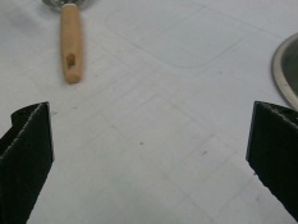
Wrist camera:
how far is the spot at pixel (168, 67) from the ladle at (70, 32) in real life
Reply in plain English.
~0.109 meters
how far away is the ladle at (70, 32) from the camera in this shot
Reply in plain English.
The depth is 0.282 meters.
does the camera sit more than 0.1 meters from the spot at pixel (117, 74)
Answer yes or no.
Yes
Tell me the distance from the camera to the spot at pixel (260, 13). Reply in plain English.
Roughly 0.305 meters from the viewpoint.
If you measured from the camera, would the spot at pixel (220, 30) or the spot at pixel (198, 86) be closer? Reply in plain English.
The spot at pixel (198, 86) sits closer.
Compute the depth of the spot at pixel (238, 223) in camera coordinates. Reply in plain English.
I'd say 0.165 meters.
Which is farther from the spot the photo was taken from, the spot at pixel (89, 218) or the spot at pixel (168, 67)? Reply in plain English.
That would be the spot at pixel (168, 67).
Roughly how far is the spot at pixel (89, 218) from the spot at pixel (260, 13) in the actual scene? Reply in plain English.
I get 0.267 meters.
